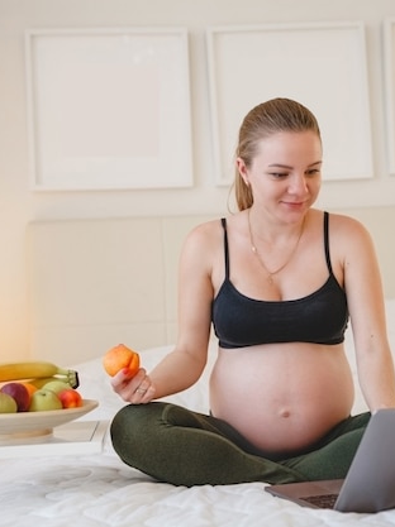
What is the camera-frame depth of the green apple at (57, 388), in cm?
237.5
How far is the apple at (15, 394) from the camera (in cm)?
224.6
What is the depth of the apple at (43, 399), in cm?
226.8
